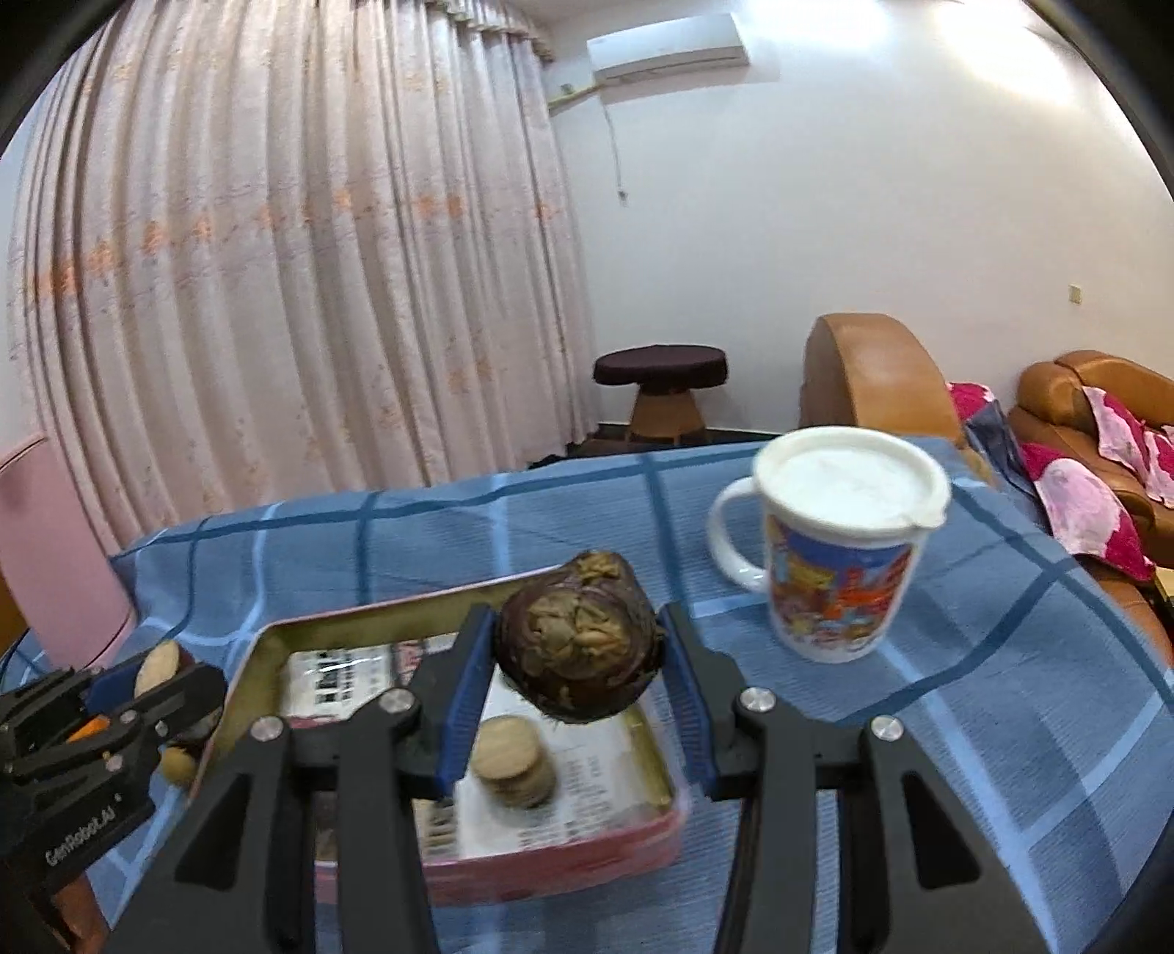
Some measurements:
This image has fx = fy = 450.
Query: Nearer to camera: the white lidded mug, or the dark brown round fruit? Answer in JSON.
Result: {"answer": "dark brown round fruit"}
Query: Please check if the dark brown round fruit's width goes beyond 2 centimeters. Answer in JSON.
Result: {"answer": true}
Query: I want to know how far the dark brown round fruit at (577, 646) is from the white lidded mug at (843, 543). Give it in cm. Answer in JSON.
Result: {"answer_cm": 12}
